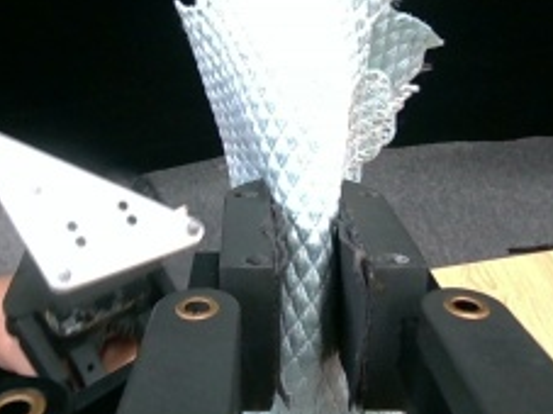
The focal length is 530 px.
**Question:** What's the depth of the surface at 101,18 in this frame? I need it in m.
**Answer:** 1.00 metres.

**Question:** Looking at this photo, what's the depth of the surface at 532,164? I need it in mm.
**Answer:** 1403 millimetres.

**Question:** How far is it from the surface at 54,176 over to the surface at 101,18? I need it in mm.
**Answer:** 915 millimetres.

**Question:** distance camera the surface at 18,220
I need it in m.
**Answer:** 0.18 metres.

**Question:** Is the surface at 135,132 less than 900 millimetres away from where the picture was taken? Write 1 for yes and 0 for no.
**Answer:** 0

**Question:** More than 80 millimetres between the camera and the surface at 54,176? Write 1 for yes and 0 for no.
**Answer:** 1

